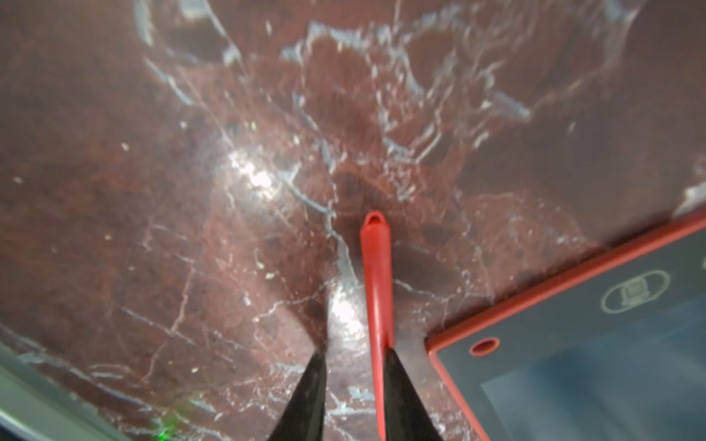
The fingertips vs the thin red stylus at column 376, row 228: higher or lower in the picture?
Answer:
The fingertips are lower in the picture.
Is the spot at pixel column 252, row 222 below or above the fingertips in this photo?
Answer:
The spot at pixel column 252, row 222 appears above the fingertips in the photo.
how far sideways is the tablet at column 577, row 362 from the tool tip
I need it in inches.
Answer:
3.5 in right to line up with the tablet at column 577, row 362.
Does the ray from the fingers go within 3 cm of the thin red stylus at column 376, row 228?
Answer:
Nope.
